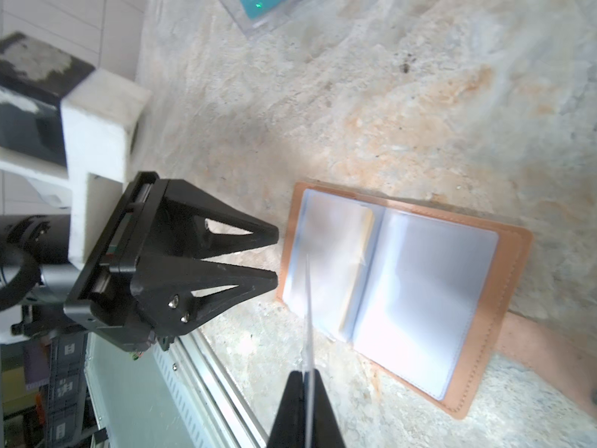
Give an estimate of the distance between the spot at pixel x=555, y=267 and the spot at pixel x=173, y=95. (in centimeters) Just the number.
46
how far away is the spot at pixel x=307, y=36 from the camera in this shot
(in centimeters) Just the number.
23
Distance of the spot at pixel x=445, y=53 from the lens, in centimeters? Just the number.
16
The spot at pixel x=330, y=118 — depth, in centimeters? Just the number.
21
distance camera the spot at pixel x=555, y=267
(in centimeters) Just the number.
12
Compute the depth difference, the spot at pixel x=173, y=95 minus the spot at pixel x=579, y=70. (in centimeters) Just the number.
27
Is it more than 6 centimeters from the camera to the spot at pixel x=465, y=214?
Yep
